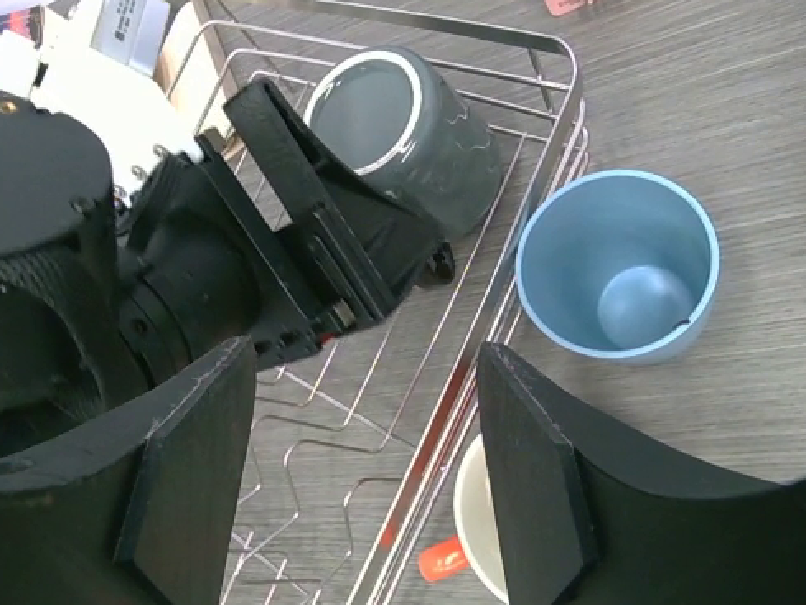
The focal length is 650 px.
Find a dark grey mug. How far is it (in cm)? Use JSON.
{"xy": [384, 111], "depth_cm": 31.9}
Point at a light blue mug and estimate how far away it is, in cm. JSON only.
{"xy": [620, 251], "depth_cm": 33.4}
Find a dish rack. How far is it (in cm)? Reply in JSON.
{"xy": [360, 429], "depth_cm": 41.2}
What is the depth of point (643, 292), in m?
0.346
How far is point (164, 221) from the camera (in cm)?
22.3
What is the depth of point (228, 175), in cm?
22.8
